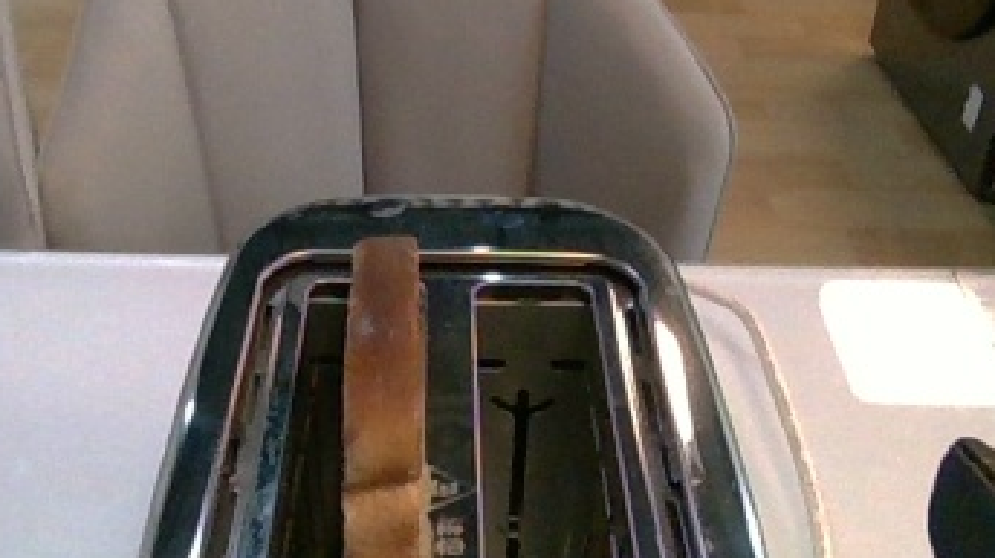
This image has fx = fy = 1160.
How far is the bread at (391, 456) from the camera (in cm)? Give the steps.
True span: about 2.0 cm
Opposite edges: (341, 456), (425, 457)
Span in pixels = sqrt((425 - 341)^2 + (457 - 456)^2) = 84 px
Distance from the camera = focal length * true span / span in pixels = 1160 * 2.0 / 84 = 27.6 cm
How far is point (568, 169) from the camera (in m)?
0.90
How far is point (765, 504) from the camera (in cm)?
54.2
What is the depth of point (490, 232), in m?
0.39
